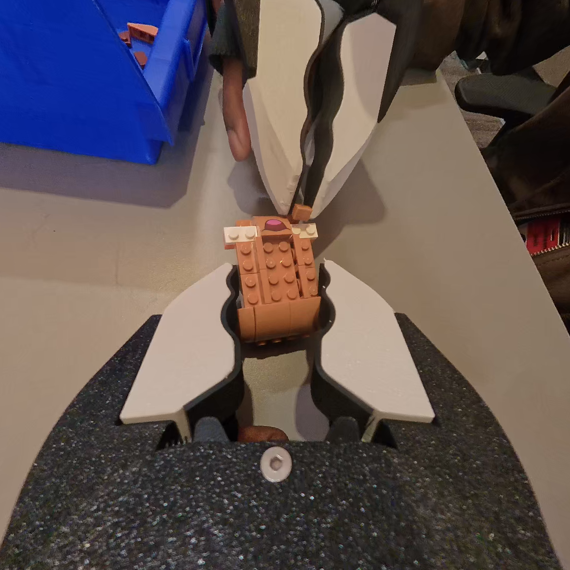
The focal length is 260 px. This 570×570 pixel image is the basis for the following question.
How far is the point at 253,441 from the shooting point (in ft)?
0.400

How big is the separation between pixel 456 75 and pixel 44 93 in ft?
6.504

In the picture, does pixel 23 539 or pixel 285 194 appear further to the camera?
pixel 285 194

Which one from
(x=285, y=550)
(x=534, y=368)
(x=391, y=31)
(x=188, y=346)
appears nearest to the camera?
(x=285, y=550)

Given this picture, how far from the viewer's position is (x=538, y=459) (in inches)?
6.09

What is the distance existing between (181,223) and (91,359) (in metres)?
0.092

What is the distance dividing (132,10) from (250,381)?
0.327 m

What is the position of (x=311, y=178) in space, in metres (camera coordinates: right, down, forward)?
(0.013, -0.054, 0.134)

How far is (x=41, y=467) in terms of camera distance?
5.2 centimetres

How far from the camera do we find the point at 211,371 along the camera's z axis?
0.072 metres

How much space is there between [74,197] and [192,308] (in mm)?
136

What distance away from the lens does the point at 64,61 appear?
112mm

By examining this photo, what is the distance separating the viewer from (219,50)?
0.386 ft

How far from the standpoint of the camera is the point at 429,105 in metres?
0.255

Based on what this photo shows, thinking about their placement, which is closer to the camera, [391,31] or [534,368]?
[391,31]

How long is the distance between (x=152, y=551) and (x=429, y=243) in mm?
213

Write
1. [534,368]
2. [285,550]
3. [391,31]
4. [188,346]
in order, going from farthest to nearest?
[534,368] → [391,31] → [188,346] → [285,550]

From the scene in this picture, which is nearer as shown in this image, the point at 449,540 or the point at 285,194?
the point at 449,540

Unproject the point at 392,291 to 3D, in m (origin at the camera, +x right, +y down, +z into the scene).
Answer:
(0.071, 0.004, 0.178)

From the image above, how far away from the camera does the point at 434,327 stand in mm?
173

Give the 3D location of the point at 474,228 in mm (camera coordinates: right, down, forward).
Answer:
(147, -44, 210)

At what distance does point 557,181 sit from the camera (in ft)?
0.762

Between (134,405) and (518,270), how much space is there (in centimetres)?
25.5
